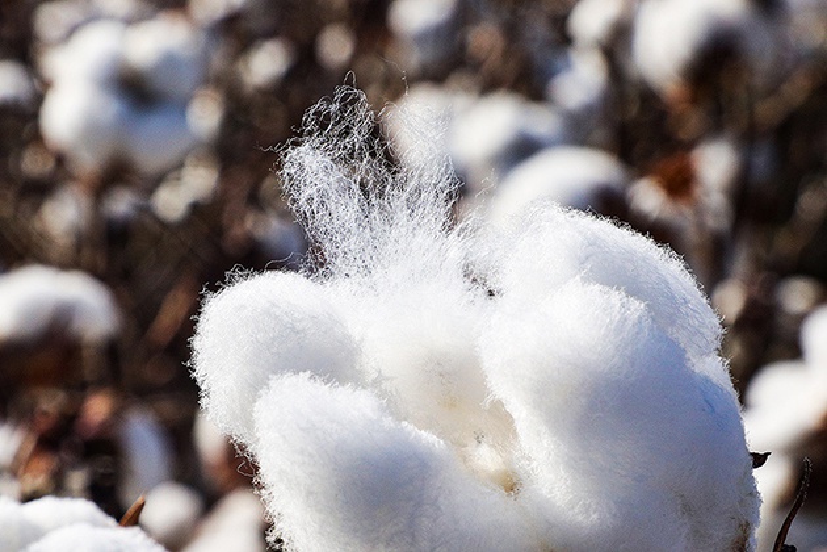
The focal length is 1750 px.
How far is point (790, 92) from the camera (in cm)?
68.7
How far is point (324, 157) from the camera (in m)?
0.322
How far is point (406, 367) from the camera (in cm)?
30.8
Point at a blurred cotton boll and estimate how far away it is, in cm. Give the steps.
Location: (126, 95)
Endpoints: (45, 139), (208, 45)
Size in the image = √((208 - 45)² + (139 - 45)²) = 188 px
Actual size ≈ 7.0 cm
Depth = focal length · actual size / size in the image = 1750 · 7.0 / 188 = 65.2 cm
